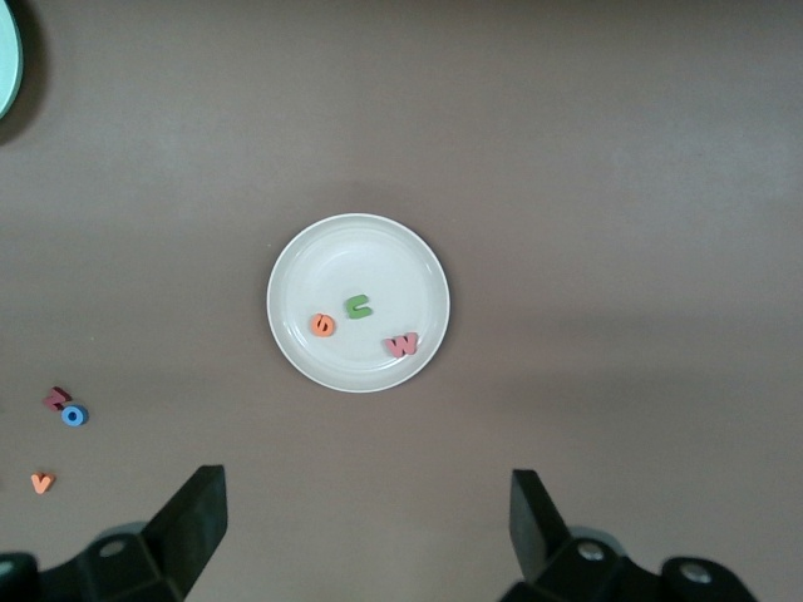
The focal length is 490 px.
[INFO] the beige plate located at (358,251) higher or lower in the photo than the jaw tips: Higher
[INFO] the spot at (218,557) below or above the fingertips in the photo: Below
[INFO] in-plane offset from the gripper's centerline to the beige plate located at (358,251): Left by 1.4 inches / up by 2.9 inches
